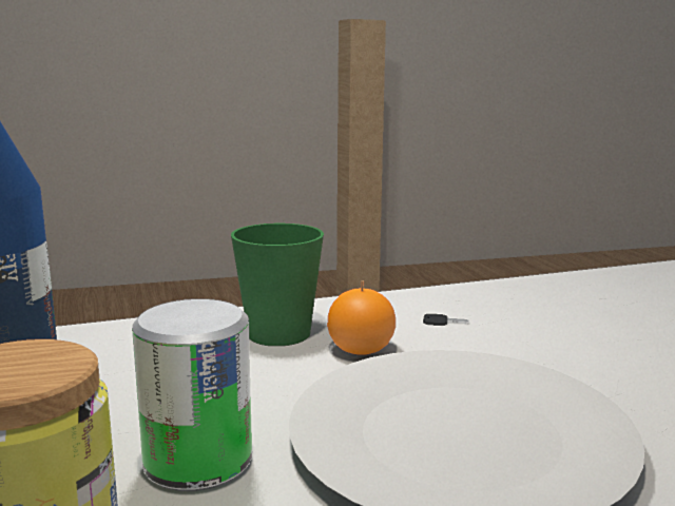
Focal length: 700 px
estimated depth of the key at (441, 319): 754 millimetres.
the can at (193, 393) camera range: 442 millimetres.
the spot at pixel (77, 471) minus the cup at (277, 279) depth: -311 millimetres.
